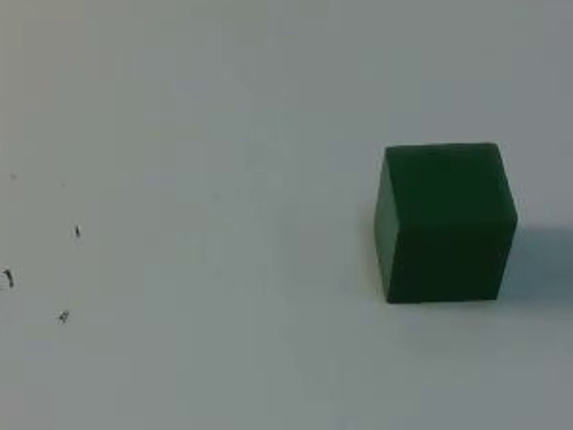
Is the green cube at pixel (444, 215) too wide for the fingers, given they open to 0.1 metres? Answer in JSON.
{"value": false}
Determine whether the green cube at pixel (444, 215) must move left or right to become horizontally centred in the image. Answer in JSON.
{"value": "left"}
